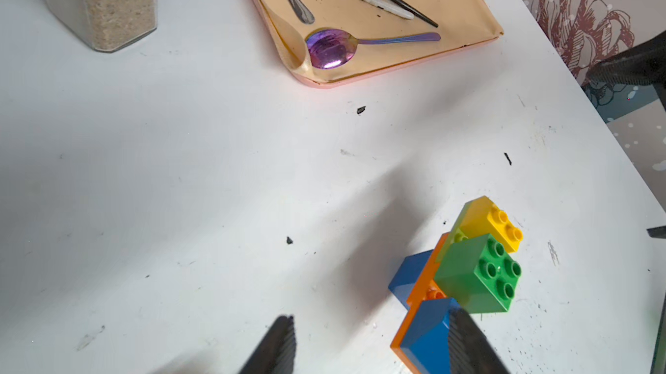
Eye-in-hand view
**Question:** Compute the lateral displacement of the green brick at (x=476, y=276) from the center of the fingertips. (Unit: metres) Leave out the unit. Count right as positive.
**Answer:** 0.063

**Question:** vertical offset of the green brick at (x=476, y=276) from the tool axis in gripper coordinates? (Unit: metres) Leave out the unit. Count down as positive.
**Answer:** 0.066

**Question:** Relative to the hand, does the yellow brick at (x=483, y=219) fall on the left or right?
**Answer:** right

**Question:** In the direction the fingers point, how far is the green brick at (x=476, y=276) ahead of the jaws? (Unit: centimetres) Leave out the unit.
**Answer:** 7.5

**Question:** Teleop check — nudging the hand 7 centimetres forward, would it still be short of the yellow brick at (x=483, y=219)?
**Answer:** Yes.

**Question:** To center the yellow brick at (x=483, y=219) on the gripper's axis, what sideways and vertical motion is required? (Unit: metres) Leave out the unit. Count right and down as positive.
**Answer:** (0.078, 0.060)

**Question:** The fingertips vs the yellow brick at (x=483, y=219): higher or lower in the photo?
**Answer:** Lower.

